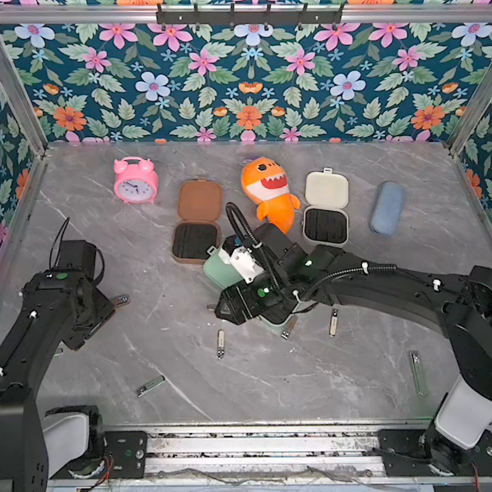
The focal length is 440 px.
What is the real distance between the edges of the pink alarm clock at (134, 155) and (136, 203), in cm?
12.8
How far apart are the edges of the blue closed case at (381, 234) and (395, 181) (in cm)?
16.8
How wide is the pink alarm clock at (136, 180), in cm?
10.3
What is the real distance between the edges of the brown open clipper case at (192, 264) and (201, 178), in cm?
22.4
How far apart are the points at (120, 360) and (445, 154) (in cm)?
100.7
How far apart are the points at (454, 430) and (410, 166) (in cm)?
71.5
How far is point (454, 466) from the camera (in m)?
0.660
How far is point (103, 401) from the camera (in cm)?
81.6
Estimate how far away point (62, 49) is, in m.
1.031
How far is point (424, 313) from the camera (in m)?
0.504
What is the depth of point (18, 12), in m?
0.946
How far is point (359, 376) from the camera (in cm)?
84.3
